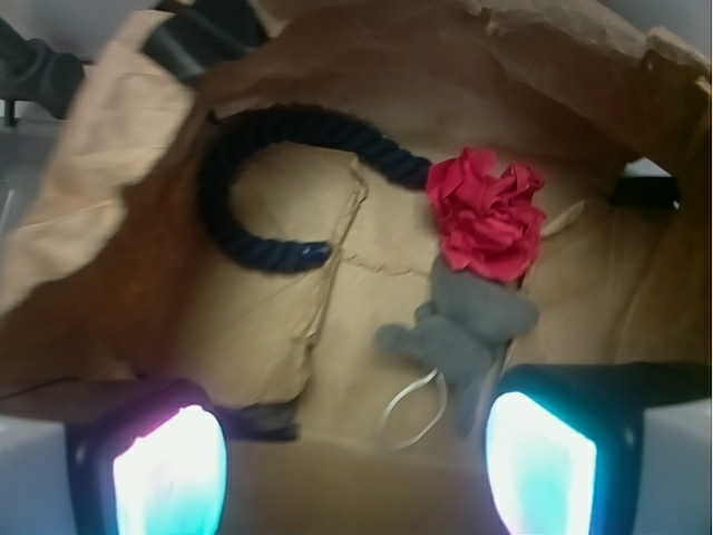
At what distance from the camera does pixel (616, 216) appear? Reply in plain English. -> Measured from the camera, pixel (616, 216) is 19.7cm away.
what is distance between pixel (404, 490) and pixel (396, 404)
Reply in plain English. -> The actual distance between pixel (404, 490) and pixel (396, 404) is close to 4.5cm.
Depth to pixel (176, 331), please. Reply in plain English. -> Pixel (176, 331) has a depth from the camera of 20.3cm.
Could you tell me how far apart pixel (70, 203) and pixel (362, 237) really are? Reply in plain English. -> The actual distance between pixel (70, 203) and pixel (362, 237) is close to 14.0cm.
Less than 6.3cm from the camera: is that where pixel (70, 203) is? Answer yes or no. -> No.
